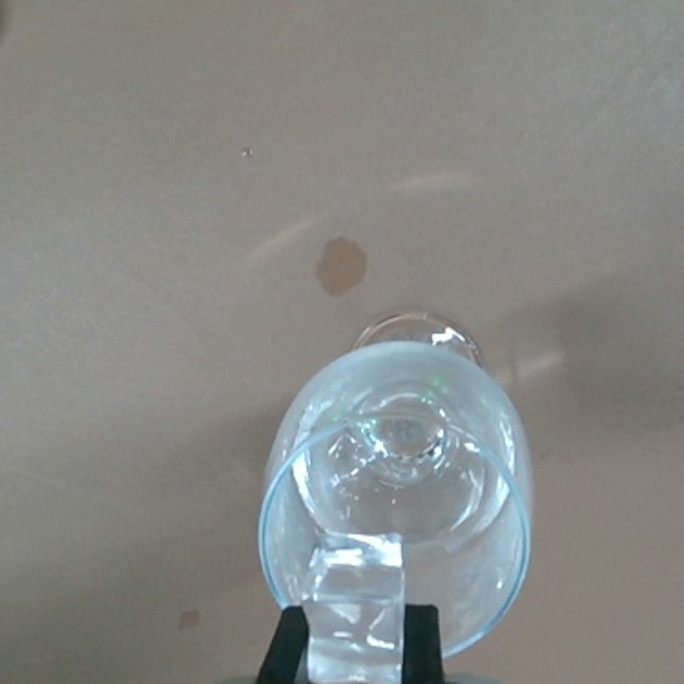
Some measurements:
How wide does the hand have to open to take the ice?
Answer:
2.1 centimeters
